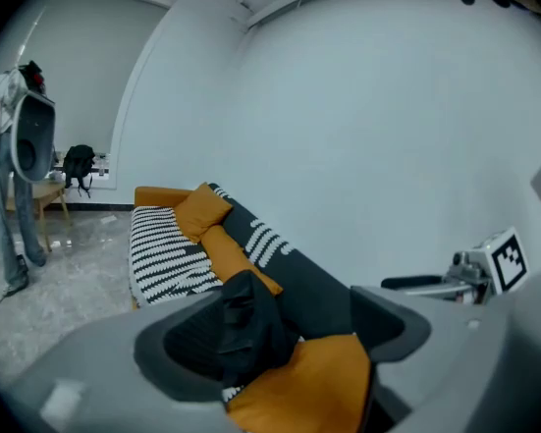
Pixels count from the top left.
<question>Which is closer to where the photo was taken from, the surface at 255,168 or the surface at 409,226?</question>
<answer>The surface at 409,226</answer>
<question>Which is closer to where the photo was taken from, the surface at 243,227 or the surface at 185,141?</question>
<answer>The surface at 243,227</answer>
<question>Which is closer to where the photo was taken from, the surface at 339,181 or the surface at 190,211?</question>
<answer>The surface at 339,181</answer>
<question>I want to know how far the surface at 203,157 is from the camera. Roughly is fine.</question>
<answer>1.67 m</answer>
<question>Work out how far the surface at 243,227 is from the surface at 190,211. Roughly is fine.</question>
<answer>0.47 m</answer>
